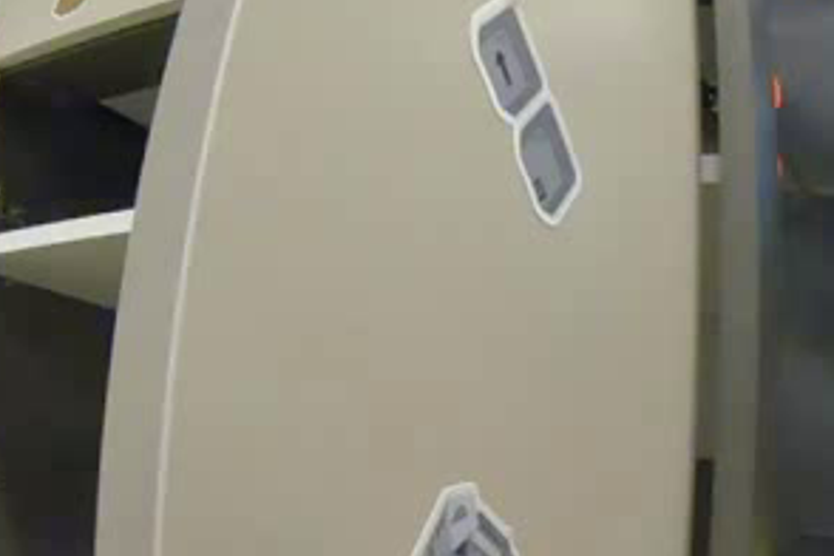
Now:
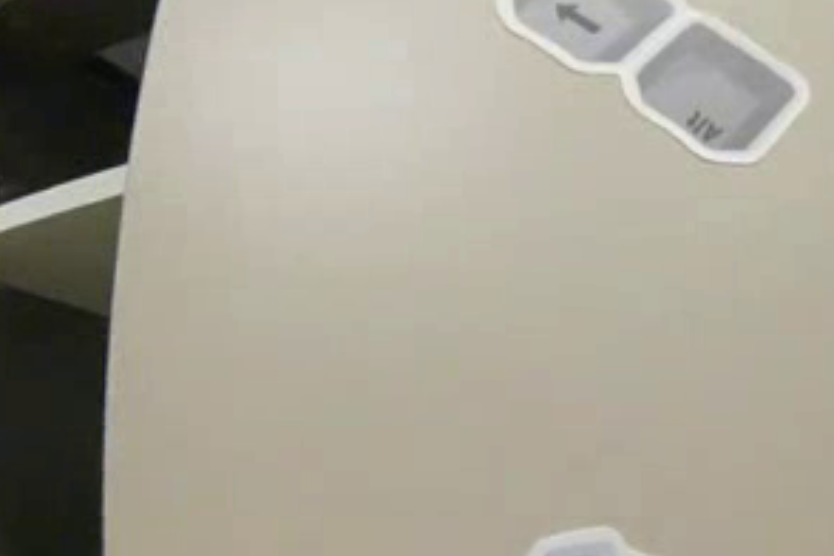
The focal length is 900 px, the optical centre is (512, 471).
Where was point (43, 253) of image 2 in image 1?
[53, 264]
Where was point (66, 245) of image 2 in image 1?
[74, 260]
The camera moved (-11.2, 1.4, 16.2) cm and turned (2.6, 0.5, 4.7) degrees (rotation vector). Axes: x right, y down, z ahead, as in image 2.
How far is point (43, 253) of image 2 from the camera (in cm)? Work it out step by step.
Same point in image 1: (53, 264)
Lens distortion: too large to triangulate
Depth ≈ 37.7 cm
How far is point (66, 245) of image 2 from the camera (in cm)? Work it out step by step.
Same point in image 1: (74, 260)
Lens distortion: too large to triangulate
Depth ≈ 37.1 cm
